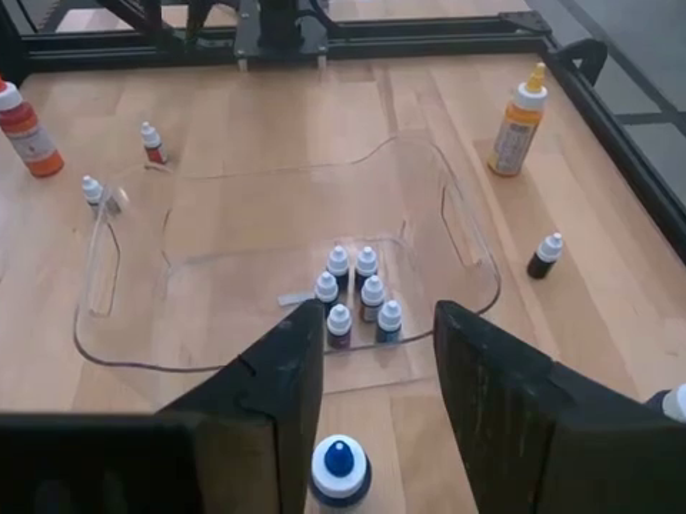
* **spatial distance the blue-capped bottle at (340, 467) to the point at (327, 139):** 0.396 m
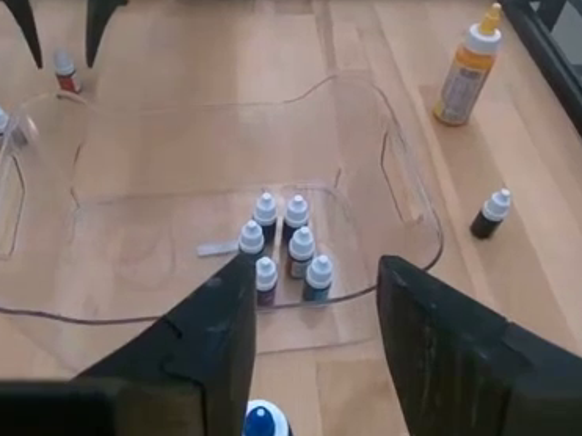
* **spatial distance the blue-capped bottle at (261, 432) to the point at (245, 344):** 0.156 m
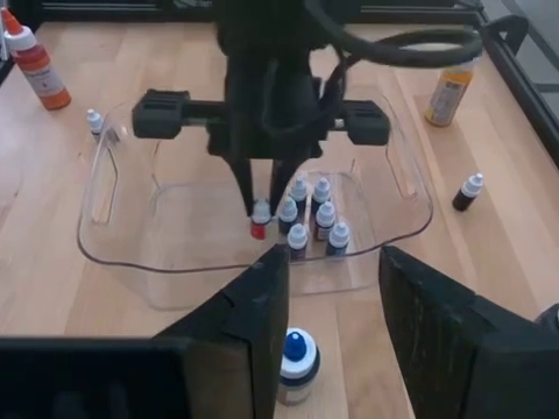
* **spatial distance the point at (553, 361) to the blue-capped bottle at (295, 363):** 0.203 m
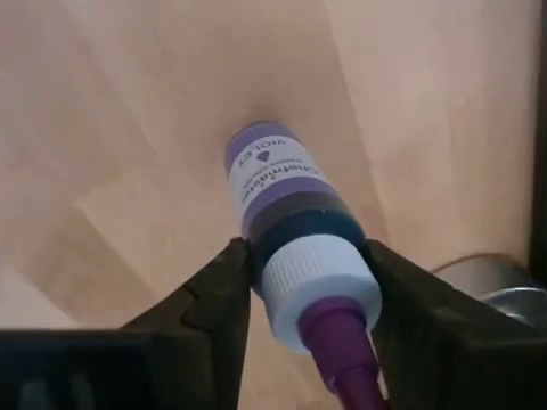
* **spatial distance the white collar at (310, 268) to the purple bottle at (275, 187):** 0.035 m
